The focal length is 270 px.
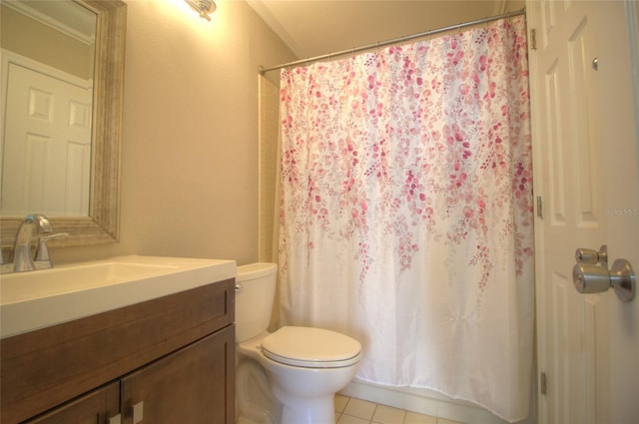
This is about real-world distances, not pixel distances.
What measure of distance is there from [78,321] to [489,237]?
58.1 inches

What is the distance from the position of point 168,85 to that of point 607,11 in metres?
1.35

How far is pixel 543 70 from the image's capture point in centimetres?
103

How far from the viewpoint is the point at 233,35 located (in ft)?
5.07

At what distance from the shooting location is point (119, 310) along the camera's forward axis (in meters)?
0.56

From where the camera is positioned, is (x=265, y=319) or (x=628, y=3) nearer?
(x=628, y=3)

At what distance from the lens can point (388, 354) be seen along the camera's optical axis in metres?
1.43

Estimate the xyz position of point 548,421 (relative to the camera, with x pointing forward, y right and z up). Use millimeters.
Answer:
(1040, 877, -802)

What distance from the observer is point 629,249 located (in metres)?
0.43

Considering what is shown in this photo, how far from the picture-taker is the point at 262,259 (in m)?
1.76

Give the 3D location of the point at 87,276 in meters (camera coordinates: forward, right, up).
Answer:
(0.80, -0.68, -0.19)

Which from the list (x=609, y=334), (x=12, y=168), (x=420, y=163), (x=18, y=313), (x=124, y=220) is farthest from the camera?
(x=420, y=163)

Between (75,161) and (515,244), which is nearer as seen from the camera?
(75,161)

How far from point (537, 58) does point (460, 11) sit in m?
0.91

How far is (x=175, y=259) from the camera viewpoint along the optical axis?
939mm

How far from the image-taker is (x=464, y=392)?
1.33 meters

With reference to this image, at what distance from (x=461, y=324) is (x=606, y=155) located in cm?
109

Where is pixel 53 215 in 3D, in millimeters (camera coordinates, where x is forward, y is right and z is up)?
(819, -802, -12)

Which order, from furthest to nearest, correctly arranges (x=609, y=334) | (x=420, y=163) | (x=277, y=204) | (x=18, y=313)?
(x=277, y=204) > (x=420, y=163) > (x=609, y=334) > (x=18, y=313)

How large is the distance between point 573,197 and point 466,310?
0.74 meters

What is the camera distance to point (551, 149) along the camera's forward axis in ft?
3.18

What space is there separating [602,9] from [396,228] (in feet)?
3.47
